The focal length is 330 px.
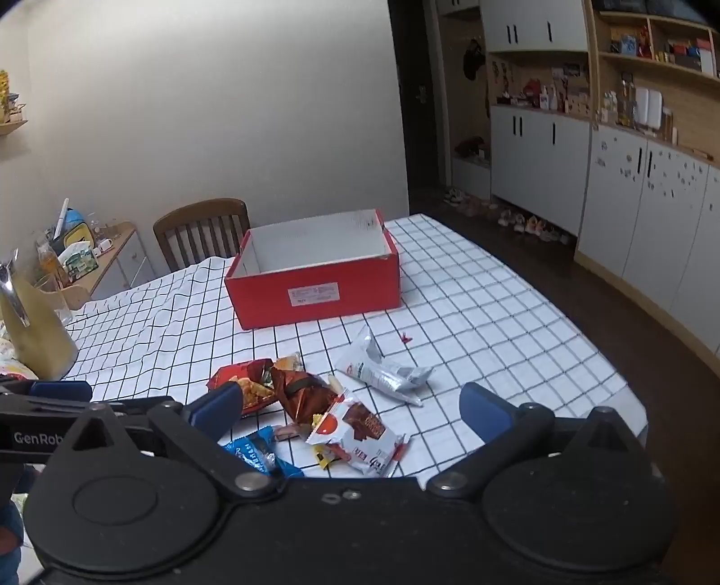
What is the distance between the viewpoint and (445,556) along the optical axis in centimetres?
3.9

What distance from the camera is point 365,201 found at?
152.8 centimetres

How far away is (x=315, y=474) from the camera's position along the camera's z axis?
339mm

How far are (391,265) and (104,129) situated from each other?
1342 millimetres

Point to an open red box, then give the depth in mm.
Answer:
(315,292), 529 mm

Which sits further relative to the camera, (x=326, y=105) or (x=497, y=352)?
(x=326, y=105)

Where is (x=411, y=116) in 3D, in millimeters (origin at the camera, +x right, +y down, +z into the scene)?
(558, -1824, 2811)

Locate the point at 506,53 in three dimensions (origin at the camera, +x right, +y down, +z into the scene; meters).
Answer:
(1.155, -1.917, 1.794)

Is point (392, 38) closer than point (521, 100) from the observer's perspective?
Yes

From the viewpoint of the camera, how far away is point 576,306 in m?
1.593

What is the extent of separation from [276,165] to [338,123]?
1.053 feet

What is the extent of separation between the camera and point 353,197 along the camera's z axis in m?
1.500

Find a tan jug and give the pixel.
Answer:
(34,328)

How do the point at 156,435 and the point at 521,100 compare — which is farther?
the point at 521,100

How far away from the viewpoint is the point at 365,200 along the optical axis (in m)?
1.528

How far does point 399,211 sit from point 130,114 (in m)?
1.337

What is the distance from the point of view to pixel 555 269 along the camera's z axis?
1.901 meters

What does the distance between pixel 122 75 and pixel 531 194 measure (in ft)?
8.524

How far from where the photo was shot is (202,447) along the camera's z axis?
0.065 metres
